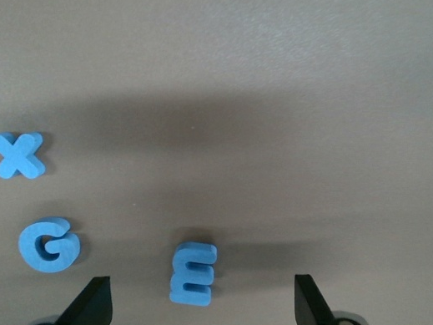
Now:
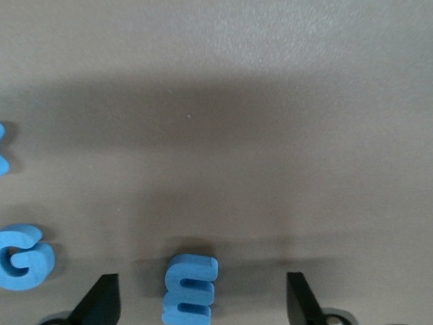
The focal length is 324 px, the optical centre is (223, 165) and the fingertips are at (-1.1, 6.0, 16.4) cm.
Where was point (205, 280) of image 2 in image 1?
[206, 263]
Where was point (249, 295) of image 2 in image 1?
[243, 275]
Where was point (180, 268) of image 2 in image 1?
[185, 253]
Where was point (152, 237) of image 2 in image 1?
[162, 228]
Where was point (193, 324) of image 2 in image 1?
[195, 301]
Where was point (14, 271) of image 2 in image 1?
[47, 256]
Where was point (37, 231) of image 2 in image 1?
[66, 222]
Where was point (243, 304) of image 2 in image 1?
[238, 283]
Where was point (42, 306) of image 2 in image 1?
[69, 287]
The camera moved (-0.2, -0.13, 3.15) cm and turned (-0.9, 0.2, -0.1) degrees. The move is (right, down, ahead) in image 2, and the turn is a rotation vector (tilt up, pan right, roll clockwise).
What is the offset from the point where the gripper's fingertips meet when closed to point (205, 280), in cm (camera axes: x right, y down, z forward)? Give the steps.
In image 1: (206, 263)
Lens distortion: small
Corrected for the turn = (206, 263) rotated by (0.9, -0.2, 0.1) degrees = (205, 257)
Shift in y = 257 − 280 = -23 px
Pixels from centre = 257 − 165 = 92 px
Depth = (focal length × move down − pixels from centre × move ahead) / shift = (324 × (-0.13) − 92 × 3.15) / (-23) = (-42.12 − 289.8) / (-23) = -331.92 / (-23) = 14.4 cm
Right of the camera = (x − centre x) × depth / focal length = (205 − 223) × 14.4 / 324 = -0.8 cm
Down from the camera = (y − centre y) × depth / focal length = (280 − 165) × 14.4 / 324 = 5.1 cm
Offset = (right, down, depth) − fingertips = (-0.8, 5.1, 14.4) − (-1.1, 6.0, 16.4) = (0.3, -0.9, -2.0) cm
Is that point where the fingertips would close? maybe
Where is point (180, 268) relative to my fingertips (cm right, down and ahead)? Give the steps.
In image 1: (185, 253)
Lens distortion: small
Corrected for the turn = (185, 253) rotated by (0.9, -0.2, 0.1) degrees = (184, 248)
Shift in y = 248 − 268 = -20 px
Pixels from centre = 248 − 165 = 83 px
Depth = (focal length × move down − pixels from centre × move ahead) / shift = (324 × (-0.13) − 83 × 3.15) / (-20) = (-42.12 − 261.45) / (-20) = -303.57 / (-20) = 15.2 cm
Right of the camera = (x − centre x) × depth / focal length = (180 − 223) × 15.2 / 324 = -2.0 cm
Down from the camera = (y − centre y) × depth / focal length = (268 − 165) × 15.2 / 324 = 4.8 cm
Offset = (right, down, depth) − fingertips = (-2.0, 4.8, 15.2) − (-1.1, 6.0, 16.4) = (-0.9, -1.2, -1.2) cm
Is that point where the fingertips would close? maybe
